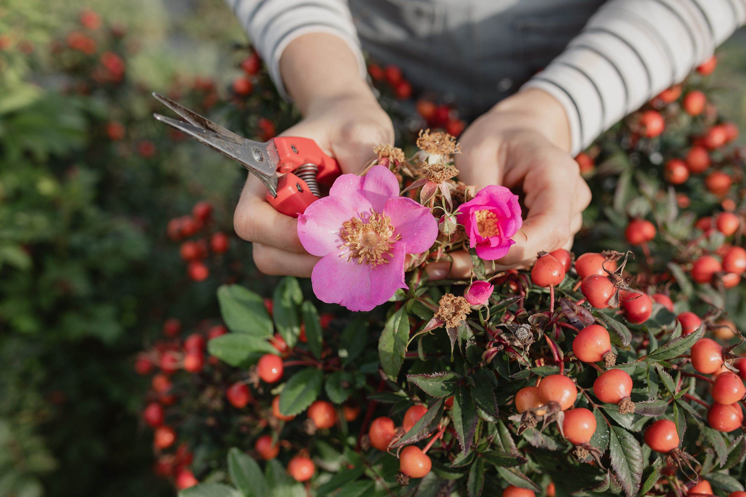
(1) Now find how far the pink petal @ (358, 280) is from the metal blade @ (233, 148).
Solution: 3.5 in
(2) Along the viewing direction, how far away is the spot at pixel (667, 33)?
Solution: 15.9 in
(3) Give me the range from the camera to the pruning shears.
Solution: 11.0 in
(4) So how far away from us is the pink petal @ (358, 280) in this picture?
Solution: 10.5 in
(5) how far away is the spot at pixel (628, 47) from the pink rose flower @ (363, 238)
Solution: 10.7 in
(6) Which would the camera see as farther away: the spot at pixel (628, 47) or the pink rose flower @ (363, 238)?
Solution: The spot at pixel (628, 47)
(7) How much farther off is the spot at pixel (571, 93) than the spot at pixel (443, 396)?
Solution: 5.6 in
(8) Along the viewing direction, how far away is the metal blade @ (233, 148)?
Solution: 10.5 in
